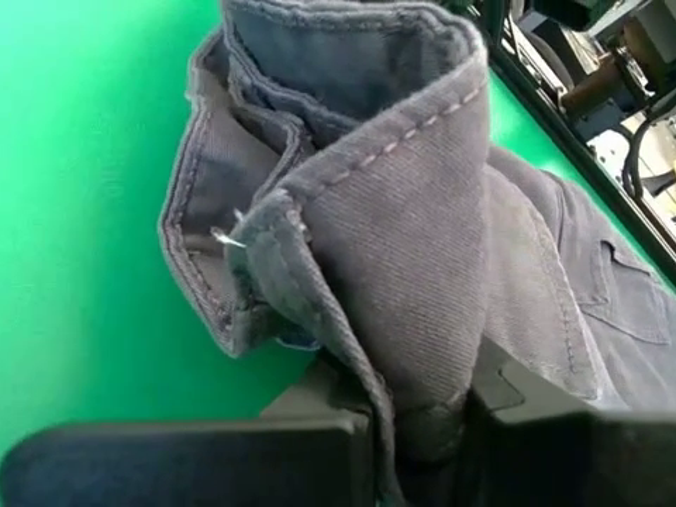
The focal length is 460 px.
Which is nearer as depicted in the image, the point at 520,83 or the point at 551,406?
the point at 551,406

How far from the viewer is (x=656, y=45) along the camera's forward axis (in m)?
0.392

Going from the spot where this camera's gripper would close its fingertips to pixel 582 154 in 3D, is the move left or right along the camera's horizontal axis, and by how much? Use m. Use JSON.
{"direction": "right", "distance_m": 0.241}

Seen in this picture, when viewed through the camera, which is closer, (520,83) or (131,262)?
(131,262)

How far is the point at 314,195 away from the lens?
7.2 centimetres

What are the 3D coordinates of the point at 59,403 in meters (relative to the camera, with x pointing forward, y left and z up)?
(0.123, 0.075, -0.040)

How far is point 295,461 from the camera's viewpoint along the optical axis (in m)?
0.034

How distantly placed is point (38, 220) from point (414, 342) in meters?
0.125

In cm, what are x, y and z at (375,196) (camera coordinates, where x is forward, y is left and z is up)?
(7.3, -0.6, 0.9)

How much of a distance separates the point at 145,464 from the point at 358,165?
5.1cm

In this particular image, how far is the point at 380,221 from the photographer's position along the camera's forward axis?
0.241ft

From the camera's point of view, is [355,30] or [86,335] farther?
[86,335]

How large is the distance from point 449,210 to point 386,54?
0.038 metres

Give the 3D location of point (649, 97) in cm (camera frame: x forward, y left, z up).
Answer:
(41.9, -29.3, 14.6)

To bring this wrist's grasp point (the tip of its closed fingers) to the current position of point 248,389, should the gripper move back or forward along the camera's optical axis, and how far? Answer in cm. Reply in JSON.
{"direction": "forward", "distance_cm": 4.7}

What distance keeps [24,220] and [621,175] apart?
0.546 m

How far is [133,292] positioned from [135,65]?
0.098m

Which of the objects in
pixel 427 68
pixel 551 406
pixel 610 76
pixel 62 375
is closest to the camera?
pixel 551 406

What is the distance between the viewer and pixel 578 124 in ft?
1.528

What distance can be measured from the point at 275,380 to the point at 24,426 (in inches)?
2.90

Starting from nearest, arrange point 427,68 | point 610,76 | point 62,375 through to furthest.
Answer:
1. point 427,68
2. point 62,375
3. point 610,76

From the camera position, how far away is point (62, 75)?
0.533 ft

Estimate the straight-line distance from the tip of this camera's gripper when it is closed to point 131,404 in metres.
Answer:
0.081

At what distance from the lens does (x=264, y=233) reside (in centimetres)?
7.5

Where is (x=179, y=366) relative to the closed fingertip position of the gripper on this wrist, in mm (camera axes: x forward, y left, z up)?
(37, 63, -18)

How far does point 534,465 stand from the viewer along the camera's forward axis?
0.157 ft

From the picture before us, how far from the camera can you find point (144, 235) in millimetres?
157
